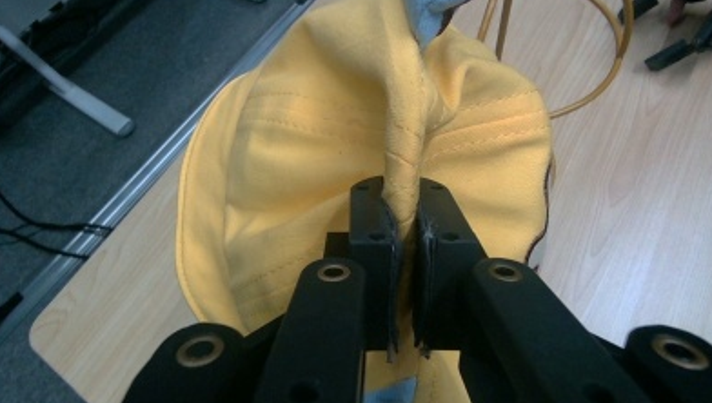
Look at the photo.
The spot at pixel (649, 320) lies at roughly 0.3 metres from the camera.
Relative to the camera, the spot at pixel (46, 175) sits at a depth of 1.3 metres.
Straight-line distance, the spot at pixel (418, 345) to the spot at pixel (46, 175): 1.6 metres.
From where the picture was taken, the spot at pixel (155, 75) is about 1.5 metres away.
